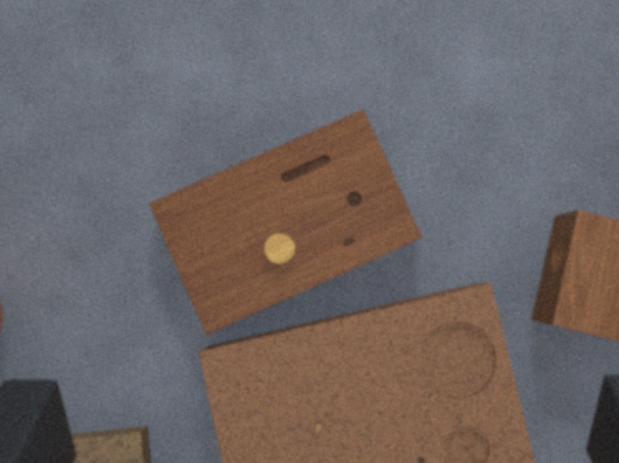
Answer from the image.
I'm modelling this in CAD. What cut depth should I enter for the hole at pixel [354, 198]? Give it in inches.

0.5 inches

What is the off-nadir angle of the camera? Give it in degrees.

4°

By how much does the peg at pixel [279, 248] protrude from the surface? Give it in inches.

0.3 inches

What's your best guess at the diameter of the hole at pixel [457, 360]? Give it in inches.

1.8 inches

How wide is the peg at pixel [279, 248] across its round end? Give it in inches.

0.7 inches

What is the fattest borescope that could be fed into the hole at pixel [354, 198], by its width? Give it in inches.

0.4 inches

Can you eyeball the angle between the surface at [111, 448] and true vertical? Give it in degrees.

90°

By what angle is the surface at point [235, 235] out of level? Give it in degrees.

0°

